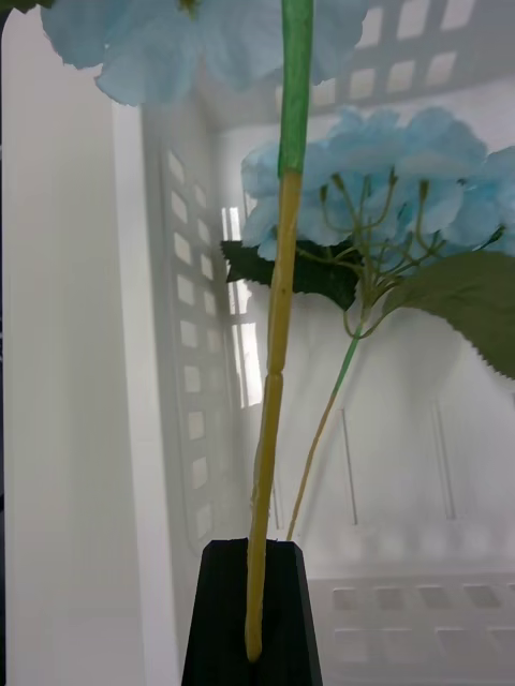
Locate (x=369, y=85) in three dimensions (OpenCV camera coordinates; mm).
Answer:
(78, -176, 283)

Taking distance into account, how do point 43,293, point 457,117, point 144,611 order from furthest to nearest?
point 43,293
point 457,117
point 144,611

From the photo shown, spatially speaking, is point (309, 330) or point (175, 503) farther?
point (309, 330)

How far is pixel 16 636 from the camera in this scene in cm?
30.9

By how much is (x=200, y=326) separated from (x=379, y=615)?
0.639 ft

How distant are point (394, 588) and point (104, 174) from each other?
1.186 feet

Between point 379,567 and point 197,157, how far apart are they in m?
0.30

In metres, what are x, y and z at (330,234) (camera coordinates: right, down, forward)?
(0.044, -0.063, 0.242)

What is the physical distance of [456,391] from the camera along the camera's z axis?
0.887ft

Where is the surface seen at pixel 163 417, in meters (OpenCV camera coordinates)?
(-0.043, 0.035, 0.200)

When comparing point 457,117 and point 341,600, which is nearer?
point 341,600

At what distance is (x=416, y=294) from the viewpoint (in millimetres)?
260

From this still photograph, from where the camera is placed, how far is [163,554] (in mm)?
188

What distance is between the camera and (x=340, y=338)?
0.940 feet

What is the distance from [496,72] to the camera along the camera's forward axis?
11.00 inches

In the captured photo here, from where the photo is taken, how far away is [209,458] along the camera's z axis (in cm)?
25.0

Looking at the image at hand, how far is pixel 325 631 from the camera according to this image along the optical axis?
0.22 m

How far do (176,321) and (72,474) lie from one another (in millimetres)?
171

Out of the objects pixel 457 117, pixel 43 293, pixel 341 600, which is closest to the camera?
pixel 341 600

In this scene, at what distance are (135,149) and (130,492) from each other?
0.23m

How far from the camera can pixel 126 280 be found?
0.20 metres

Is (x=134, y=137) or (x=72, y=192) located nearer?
(x=134, y=137)

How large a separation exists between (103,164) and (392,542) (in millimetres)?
351
